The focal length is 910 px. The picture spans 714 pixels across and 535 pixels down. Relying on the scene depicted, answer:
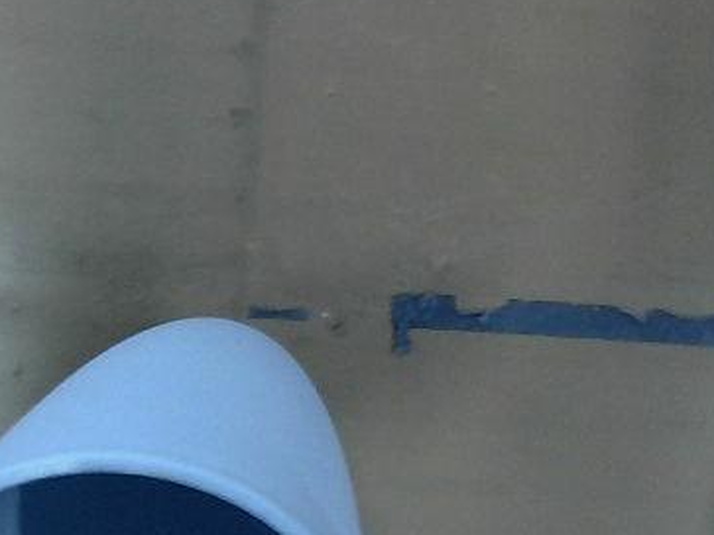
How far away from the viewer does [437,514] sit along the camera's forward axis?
271 millimetres

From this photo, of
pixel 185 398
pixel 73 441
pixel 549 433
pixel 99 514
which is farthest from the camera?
pixel 549 433

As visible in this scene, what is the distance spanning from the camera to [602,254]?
0.27m

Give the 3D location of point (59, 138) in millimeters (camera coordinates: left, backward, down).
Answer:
(84, -252, -36)

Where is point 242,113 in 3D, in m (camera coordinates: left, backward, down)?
(0.032, -0.257, -0.044)

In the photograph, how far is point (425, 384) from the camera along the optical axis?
268mm

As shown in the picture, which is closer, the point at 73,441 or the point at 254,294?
the point at 73,441

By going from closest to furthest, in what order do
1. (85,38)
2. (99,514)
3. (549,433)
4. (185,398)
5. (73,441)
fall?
(73,441), (185,398), (99,514), (85,38), (549,433)

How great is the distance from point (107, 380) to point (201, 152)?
92mm

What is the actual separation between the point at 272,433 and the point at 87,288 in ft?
0.34

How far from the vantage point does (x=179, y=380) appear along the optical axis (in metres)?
0.18

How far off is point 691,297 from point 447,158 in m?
0.08

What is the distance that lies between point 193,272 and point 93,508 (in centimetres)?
7.3

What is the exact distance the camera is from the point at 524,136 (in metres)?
0.27

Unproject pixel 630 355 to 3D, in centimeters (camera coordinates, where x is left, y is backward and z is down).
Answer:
(-8.1, -27.4, 2.6)

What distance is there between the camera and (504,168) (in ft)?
0.87

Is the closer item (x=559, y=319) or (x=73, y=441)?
(x=73, y=441)

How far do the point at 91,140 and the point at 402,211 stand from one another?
0.09 m

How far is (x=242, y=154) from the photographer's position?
0.26 metres

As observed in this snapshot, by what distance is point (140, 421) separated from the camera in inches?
6.24

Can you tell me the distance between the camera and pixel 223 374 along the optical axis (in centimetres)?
19.9

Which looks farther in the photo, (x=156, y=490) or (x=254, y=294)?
(x=254, y=294)

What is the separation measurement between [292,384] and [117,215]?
0.07 meters
